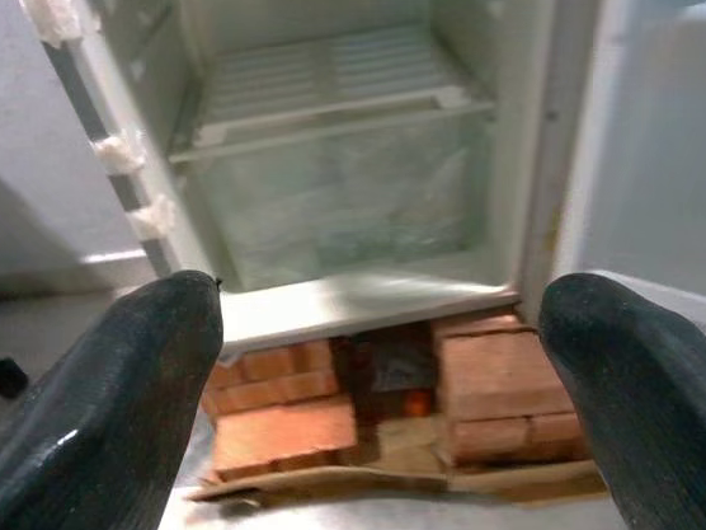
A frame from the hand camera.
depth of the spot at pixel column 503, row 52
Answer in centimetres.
55.6 cm
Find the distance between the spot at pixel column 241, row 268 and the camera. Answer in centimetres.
72.6 cm
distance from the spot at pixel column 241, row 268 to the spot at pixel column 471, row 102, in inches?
14.8 in
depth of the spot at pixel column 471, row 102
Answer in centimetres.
59.5 cm
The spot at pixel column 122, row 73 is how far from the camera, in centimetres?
49.8 cm
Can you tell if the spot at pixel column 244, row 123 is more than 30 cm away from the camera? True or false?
True
